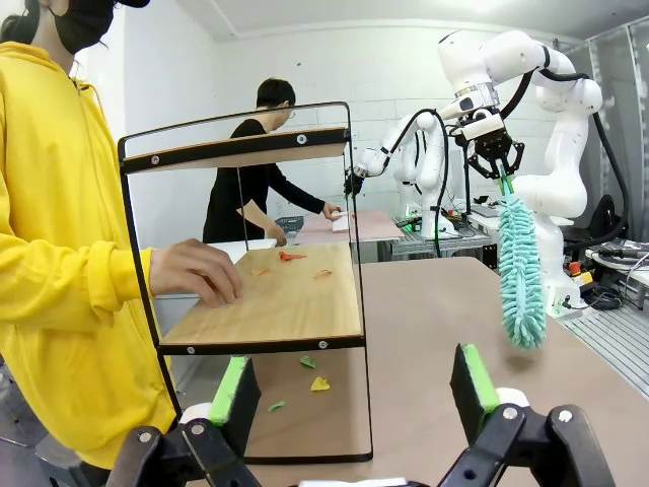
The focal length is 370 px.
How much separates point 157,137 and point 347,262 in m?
2.040

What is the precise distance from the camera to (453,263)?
1.040 m

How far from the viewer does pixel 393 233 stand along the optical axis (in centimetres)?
199.7

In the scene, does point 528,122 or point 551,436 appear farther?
point 528,122

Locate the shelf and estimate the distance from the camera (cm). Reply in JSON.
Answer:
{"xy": [266, 306], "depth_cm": 40.2}

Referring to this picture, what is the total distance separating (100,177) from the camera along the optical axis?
19.46 inches

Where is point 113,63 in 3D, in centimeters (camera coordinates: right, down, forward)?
(-118.8, -107.8, 153.0)

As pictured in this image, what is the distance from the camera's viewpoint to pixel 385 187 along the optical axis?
3.502 meters

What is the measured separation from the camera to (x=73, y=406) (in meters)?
0.398

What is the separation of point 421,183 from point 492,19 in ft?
8.111

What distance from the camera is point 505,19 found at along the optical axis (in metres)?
2.848

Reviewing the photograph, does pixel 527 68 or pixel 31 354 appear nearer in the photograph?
pixel 31 354

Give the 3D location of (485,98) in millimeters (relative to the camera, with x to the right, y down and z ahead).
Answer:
(284, -302, 592)

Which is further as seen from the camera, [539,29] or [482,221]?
[539,29]

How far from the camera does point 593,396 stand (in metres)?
0.381

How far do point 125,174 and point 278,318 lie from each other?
20.6 centimetres

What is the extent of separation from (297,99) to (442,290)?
307.0 centimetres

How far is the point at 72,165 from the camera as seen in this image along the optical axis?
41.7 centimetres
